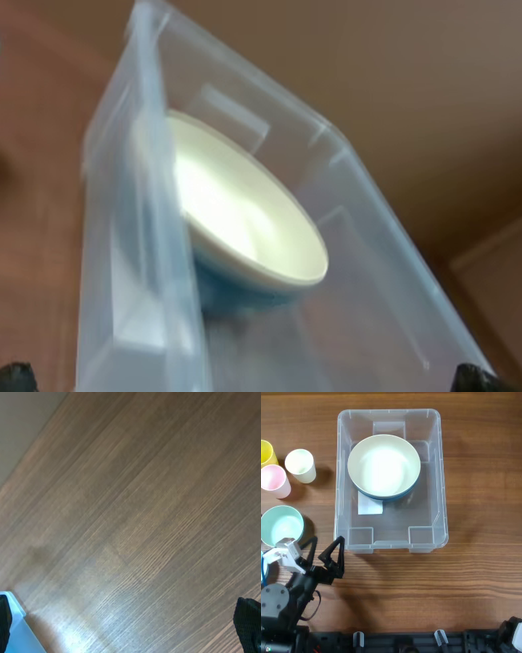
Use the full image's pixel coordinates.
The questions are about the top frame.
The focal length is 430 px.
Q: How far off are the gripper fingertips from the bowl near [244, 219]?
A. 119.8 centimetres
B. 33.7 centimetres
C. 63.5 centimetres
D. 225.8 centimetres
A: B
